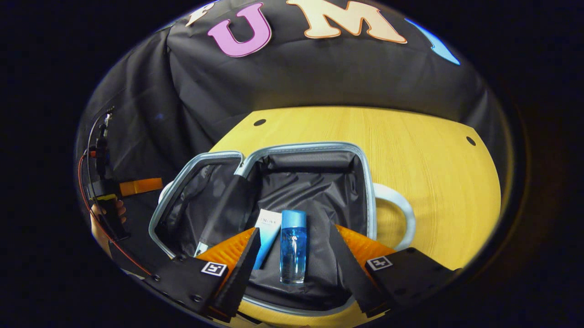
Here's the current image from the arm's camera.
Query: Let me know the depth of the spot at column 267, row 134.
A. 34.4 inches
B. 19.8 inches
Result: B.
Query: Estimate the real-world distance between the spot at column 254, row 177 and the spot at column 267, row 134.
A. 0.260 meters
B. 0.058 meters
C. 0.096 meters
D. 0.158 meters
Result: A.
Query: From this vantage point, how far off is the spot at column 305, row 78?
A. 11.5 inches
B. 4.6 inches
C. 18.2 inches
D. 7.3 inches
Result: C.
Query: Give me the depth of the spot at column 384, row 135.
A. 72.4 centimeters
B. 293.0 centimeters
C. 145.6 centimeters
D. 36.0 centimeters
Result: D.
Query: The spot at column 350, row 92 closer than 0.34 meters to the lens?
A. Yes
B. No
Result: B.
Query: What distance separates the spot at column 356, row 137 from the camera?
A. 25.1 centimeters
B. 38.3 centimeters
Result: B.
